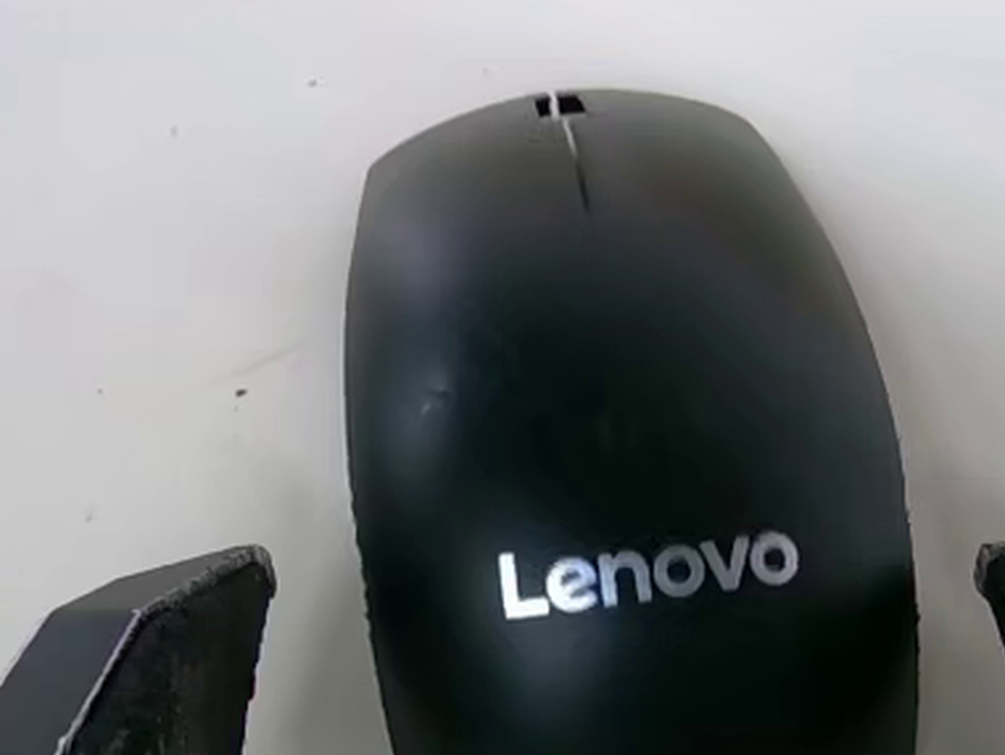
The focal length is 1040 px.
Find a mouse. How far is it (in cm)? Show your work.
Position in the image: (626, 484)
Edges: (356, 539), (901, 475)
Apparent span = sqrt((901 - 356)**2 + (539 - 475)**2) = 549 px
True span ~ 5.5 cm
Distance = focal length * true span / apparent span = 1040 * 5.5 / 549 = 10.4 cm
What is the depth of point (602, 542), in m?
0.093
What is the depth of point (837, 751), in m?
0.091
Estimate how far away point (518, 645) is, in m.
0.092
